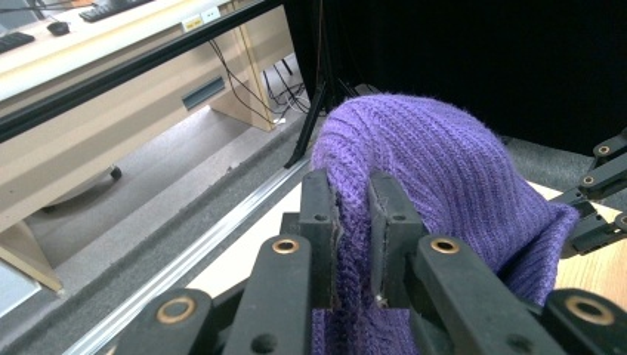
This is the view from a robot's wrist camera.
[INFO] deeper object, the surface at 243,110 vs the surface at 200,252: the surface at 243,110
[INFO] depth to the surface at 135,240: 1.33 m
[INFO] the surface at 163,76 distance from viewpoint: 1.23 m
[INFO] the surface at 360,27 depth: 1.47 m
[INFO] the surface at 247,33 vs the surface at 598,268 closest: the surface at 598,268
